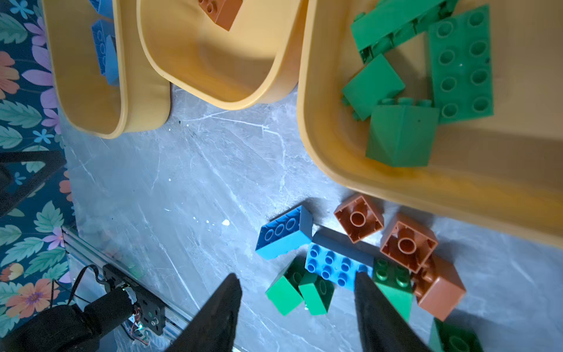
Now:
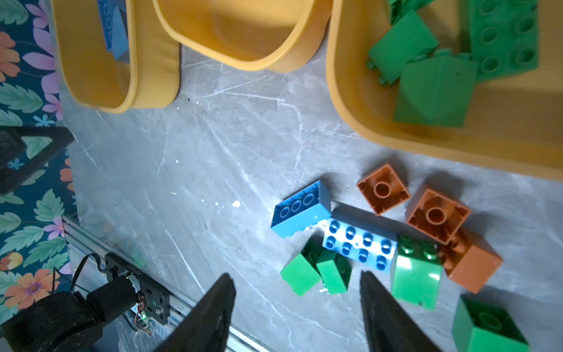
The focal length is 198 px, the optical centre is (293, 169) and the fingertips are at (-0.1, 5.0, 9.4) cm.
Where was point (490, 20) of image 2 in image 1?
[448, 70]
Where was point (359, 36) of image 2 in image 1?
[332, 76]
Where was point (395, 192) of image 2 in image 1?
[369, 222]
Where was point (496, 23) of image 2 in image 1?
[455, 72]
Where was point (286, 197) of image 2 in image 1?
[272, 219]
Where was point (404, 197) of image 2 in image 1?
[377, 227]
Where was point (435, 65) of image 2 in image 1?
[398, 112]
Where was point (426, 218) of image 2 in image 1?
[398, 247]
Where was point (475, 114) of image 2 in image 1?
[440, 152]
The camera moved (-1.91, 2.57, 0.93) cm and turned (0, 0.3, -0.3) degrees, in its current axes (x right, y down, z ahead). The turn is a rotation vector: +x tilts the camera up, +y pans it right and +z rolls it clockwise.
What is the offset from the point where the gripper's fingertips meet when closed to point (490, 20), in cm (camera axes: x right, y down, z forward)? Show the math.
In image 1: (448, 70)
Lens distortion: small
Corrected for the turn = (448, 70) rotated by (0, -0.3, 0.3) degrees = (447, 71)
Parallax in y = 71 - 20 = 51 px
Pixels from centre = 71 - 169 = -98 px
Depth = (focal length × move down - pixels from centre × move ahead) / parallax = (198 × 2.57 - (-98) × 0.93) / 51 = (508.86 - (-91.14)) / 51 = 600 / 51 = 11.8 cm
Right of the camera ≈ 11.8 cm
Down from the camera ≈ -8.4 cm
Offset = (right, down, depth) - fingertips = (11.8, -8.4, 11.8) - (-0.1, 5.0, 9.4) = (11.9, -13.4, 2.4) cm
Between the fingers? no
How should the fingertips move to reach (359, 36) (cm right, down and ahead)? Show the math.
In image 1: (332, 76)
Lens distortion: small
Corrected for the turn = (332, 76) rotated by (0, -0.3, 0.3) degrees = (331, 76)
Parallax in y = 76 - 36 = 40 px
Pixels from centre = 76 - 169 = -93 px
Depth = (focal length × move down - pixels from centre × move ahead) / parallax = (198 × 2.57 - (-93) × 0.93) / 40 = (508.86 - (-86.49)) / 40 = 595.35 / 40 = 14.9 cm
Right of the camera ≈ 5.0 cm
Down from the camera ≈ -9.4 cm
Offset = (right, down, depth) - fingertips = (5.0, -9.4, 14.9) - (-0.1, 5.0, 9.4) = (5.1, -14.4, 5.5) cm
Between the fingers? no
